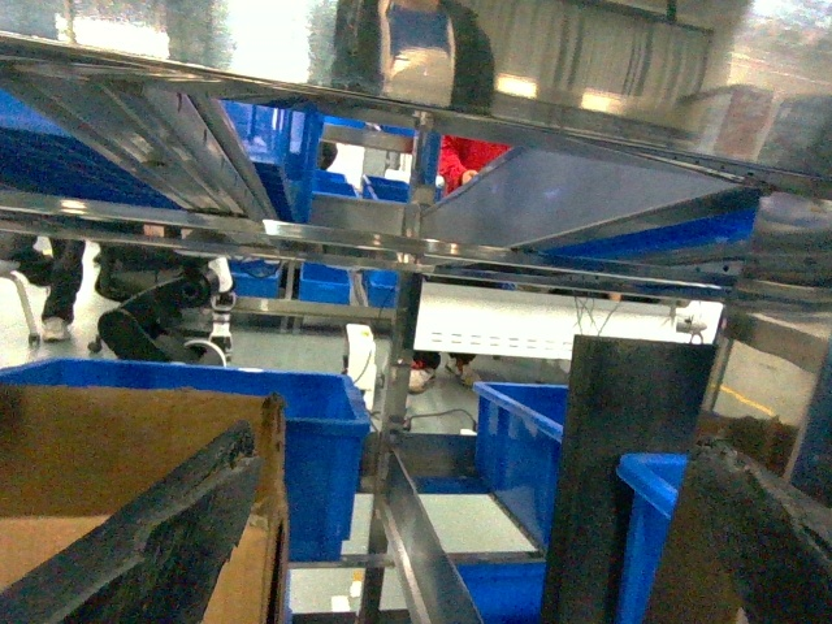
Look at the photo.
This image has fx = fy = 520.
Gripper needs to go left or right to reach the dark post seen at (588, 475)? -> right
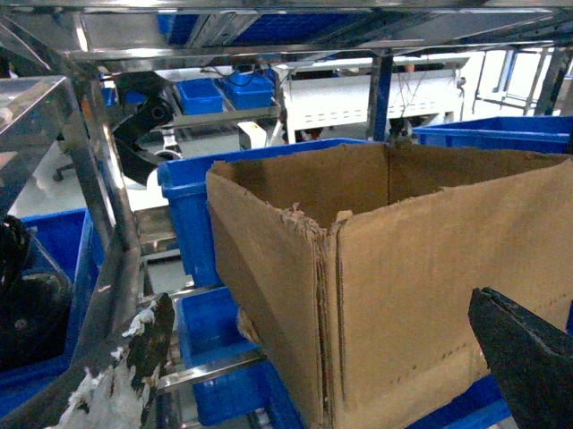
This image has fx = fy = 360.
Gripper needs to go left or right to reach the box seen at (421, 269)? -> right
